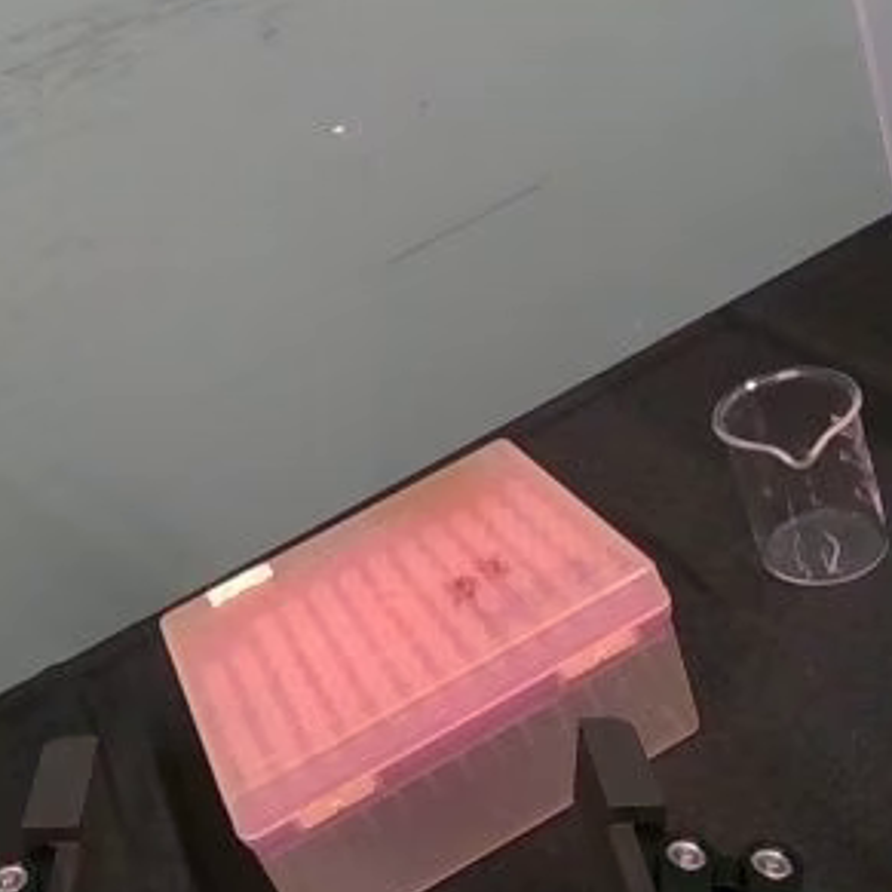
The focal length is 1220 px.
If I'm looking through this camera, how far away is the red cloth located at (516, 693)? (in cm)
Not found.
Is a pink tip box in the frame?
Yep.
